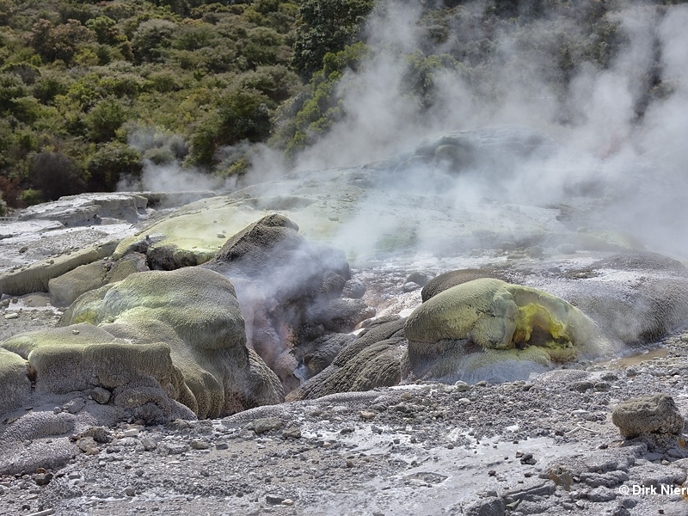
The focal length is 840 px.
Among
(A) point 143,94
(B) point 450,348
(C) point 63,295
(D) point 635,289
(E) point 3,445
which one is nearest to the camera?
(E) point 3,445

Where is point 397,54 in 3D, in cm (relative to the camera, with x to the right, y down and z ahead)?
(100, -378, 1565)

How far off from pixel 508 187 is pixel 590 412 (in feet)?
26.3

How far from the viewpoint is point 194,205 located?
11.2 metres

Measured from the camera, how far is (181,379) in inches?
192

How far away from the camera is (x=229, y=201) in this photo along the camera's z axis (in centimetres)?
1107

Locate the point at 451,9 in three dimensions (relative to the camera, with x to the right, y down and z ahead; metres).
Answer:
(2.40, -5.55, 18.83)

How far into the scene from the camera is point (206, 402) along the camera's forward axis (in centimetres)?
525

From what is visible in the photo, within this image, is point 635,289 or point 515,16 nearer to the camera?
point 635,289

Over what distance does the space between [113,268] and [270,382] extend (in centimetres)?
358

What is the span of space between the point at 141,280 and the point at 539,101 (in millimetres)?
10060

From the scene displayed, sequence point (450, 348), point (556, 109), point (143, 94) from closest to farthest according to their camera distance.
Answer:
point (450, 348) → point (556, 109) → point (143, 94)

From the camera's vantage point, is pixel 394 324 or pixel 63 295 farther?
pixel 63 295

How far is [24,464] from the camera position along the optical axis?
12.4ft

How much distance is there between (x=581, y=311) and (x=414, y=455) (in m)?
2.83

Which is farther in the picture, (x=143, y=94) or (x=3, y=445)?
(x=143, y=94)

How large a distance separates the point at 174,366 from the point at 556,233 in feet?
19.3

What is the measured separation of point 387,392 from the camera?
15.7ft

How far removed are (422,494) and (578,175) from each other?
9338mm

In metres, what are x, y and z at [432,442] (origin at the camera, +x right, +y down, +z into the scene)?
(0.41, 0.86, 3.92)

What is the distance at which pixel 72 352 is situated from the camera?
4.44 meters

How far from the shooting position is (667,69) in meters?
13.7

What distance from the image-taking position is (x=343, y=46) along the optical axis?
2016 centimetres
